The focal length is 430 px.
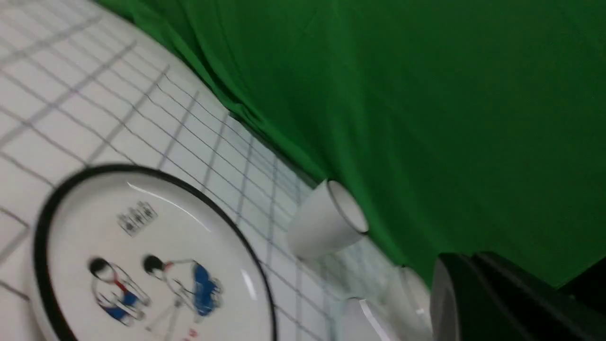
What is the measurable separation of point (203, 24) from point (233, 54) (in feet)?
0.18

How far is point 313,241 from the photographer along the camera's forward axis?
1.482 ft

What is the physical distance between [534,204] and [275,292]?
0.56m

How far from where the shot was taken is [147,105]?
17.24 inches

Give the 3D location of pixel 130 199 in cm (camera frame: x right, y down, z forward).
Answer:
(-12.4, 1.7, 30.6)

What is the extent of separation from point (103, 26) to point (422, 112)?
44.9 cm

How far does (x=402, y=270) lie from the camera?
610mm

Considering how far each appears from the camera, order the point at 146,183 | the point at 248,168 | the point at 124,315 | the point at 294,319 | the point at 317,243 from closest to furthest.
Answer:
the point at 124,315
the point at 146,183
the point at 294,319
the point at 317,243
the point at 248,168

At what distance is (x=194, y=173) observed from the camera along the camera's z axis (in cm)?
41.9

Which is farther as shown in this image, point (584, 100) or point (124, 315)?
point (584, 100)

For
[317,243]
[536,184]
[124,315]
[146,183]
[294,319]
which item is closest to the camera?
[124,315]

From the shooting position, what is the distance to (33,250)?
208 millimetres

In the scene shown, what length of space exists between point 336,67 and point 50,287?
0.49 meters

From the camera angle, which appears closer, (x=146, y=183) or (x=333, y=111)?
(x=146, y=183)

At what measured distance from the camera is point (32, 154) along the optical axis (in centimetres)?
27.9

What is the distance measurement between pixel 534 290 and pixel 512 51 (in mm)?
628

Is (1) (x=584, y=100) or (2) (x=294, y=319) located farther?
(1) (x=584, y=100)

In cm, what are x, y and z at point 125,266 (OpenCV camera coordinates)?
(-11.1, 5.6, 26.7)

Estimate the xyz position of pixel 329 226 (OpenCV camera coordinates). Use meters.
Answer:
(0.026, 0.052, 0.438)

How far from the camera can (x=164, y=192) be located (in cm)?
32.9

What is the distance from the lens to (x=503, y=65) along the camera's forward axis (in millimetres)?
638

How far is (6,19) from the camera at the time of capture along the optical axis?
1.205 feet

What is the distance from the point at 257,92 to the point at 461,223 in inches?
16.55
